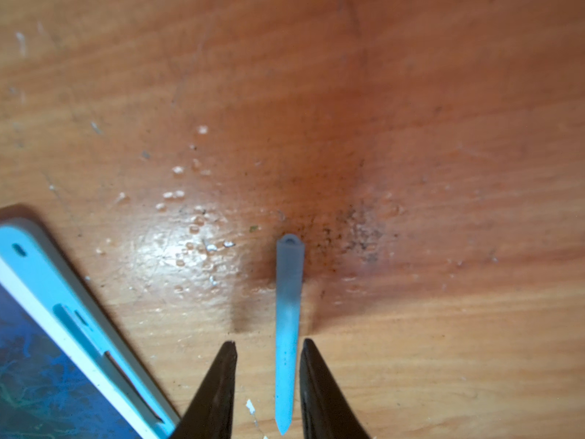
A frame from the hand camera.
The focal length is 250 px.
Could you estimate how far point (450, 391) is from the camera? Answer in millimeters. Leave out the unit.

124

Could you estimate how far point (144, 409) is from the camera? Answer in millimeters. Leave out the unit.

123

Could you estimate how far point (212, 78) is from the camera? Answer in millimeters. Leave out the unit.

59

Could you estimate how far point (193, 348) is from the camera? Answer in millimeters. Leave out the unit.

106

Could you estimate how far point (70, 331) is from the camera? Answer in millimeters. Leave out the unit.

93

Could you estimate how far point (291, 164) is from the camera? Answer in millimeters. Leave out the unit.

70

